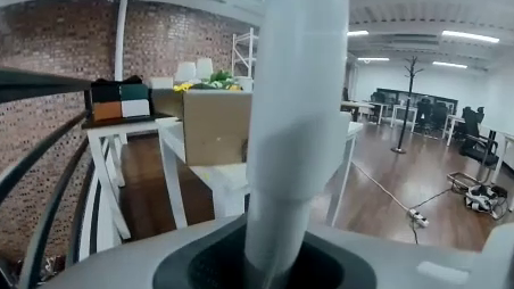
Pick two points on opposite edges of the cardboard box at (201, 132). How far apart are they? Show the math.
True size: about 12.7 cm
Edges: (201, 164), (202, 90)
Size in the image = sqrt((202 - 201)^2 + (164 - 90)^2) = 74 px
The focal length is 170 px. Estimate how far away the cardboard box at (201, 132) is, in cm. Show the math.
Depth = focal length * true size / size in the image = 170 * 12.7 / 74 = 29.2 cm
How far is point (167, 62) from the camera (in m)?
2.458
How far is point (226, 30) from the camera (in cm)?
295.3
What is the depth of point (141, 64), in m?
2.205
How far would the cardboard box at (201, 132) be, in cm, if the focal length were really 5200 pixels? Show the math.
Depth = focal length * true size / size in the image = 5200 * 12.7 / 74 = 892.4 cm
